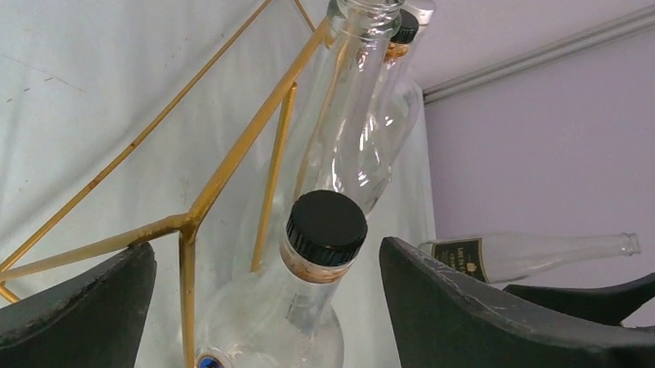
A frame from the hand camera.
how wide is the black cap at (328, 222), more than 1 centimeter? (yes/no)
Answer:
yes
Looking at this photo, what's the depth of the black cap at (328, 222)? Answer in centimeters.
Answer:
approx. 15.1 centimeters
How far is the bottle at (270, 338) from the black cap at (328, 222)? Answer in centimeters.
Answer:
approx. 8.0 centimeters
